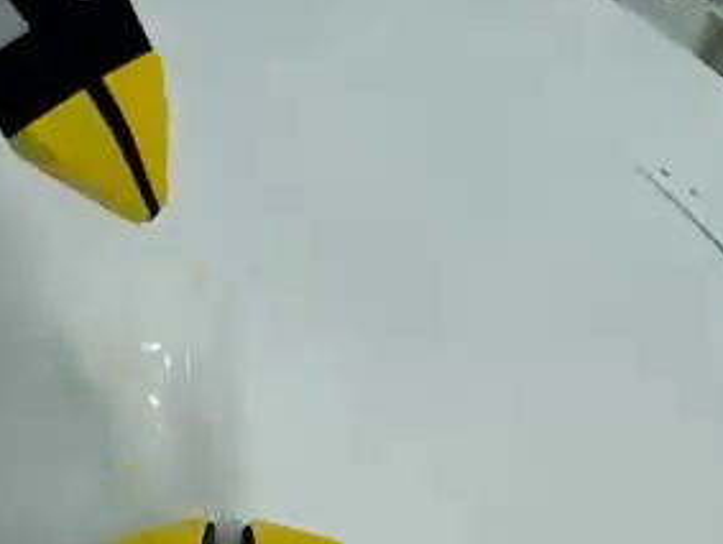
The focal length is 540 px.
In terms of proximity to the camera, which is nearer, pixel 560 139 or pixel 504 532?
pixel 504 532

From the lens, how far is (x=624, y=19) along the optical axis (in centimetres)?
79.5

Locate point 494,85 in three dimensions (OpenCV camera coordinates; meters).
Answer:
(0.125, -0.161, 0.453)

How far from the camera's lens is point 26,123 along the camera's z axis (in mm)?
116

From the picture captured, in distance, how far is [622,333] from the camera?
28.9 centimetres

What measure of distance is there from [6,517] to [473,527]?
0.585 feet

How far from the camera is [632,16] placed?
0.838 m

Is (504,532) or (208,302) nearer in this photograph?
(504,532)

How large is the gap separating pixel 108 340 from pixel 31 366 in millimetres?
35

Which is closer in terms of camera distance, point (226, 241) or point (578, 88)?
point (226, 241)

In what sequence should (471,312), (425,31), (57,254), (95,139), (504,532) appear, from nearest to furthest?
(95,139)
(504,532)
(57,254)
(471,312)
(425,31)

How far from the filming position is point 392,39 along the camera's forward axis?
471 millimetres

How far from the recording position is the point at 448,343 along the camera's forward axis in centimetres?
25.4

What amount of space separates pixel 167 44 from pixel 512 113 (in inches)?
11.27

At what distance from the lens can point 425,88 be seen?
417mm

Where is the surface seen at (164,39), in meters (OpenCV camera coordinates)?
(-0.153, -0.192, 0.390)

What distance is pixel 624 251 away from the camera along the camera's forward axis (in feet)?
1.115

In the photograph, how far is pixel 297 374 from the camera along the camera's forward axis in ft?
0.735

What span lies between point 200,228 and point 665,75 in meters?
0.692

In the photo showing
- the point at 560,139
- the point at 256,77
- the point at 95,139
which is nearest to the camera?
the point at 95,139

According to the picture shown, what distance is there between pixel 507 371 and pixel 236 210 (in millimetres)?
161

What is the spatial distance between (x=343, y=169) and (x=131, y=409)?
0.190m

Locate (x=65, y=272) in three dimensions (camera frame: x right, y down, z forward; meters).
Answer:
(-0.137, 0.001, 0.224)
